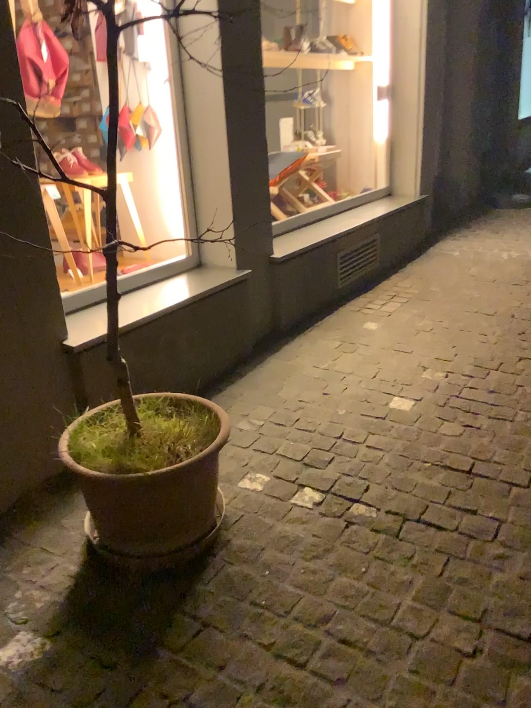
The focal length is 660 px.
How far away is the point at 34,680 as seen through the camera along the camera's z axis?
1.56m

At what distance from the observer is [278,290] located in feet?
11.4

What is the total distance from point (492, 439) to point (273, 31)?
122 inches

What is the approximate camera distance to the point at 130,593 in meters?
1.81

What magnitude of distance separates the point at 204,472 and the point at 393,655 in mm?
673

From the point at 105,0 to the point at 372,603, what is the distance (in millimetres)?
1586

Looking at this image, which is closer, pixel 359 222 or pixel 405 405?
pixel 405 405

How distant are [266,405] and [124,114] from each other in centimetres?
157

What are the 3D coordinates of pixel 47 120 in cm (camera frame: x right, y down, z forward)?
(-99, -106, 296)

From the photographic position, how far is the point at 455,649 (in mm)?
1594

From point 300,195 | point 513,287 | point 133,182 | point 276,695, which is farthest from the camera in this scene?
point 300,195

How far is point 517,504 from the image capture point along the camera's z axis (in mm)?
2102

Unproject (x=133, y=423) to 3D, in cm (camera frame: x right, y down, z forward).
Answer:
(-39, 20, 193)

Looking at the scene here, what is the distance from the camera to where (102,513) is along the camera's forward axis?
182 centimetres

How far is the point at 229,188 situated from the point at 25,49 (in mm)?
1059

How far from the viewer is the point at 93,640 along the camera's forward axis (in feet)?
5.44

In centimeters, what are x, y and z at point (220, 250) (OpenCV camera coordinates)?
(-22, -51, 320)

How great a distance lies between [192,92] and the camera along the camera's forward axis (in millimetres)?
2969

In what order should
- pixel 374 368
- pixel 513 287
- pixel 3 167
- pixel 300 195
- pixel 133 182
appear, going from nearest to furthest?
1. pixel 3 167
2. pixel 374 368
3. pixel 133 182
4. pixel 513 287
5. pixel 300 195

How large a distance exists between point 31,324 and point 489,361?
206 cm

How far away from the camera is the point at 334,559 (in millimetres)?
1899

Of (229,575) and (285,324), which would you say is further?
(285,324)

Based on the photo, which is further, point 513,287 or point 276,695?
point 513,287
